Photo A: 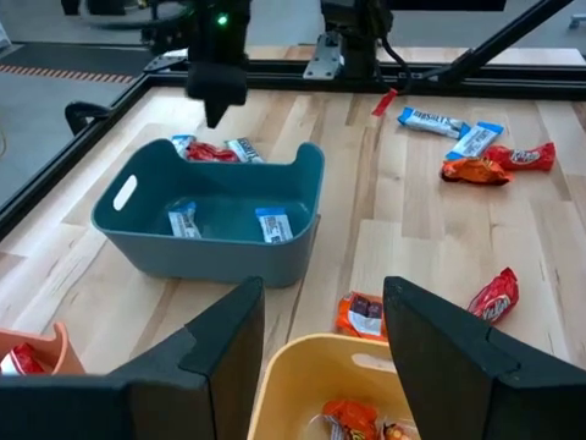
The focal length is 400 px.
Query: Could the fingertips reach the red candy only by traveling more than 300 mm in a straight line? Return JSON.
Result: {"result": true}
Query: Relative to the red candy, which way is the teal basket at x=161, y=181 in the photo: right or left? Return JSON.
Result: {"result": "left"}
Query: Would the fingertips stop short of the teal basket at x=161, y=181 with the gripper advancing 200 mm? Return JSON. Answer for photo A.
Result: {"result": true}
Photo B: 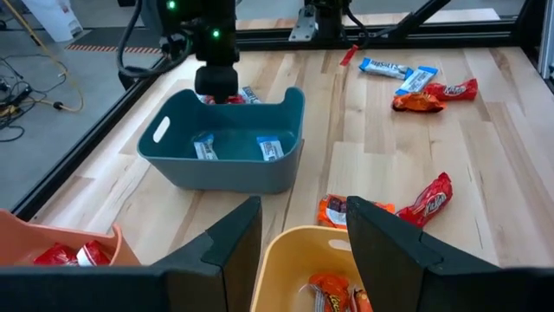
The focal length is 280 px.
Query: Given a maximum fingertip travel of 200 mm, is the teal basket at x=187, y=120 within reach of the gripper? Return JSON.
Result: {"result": false}
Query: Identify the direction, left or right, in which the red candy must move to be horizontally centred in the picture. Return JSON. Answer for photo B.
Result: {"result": "left"}
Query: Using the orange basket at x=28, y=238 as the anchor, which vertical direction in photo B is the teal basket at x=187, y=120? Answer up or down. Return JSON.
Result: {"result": "up"}
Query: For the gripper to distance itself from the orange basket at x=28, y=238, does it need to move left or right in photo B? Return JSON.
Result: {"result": "right"}
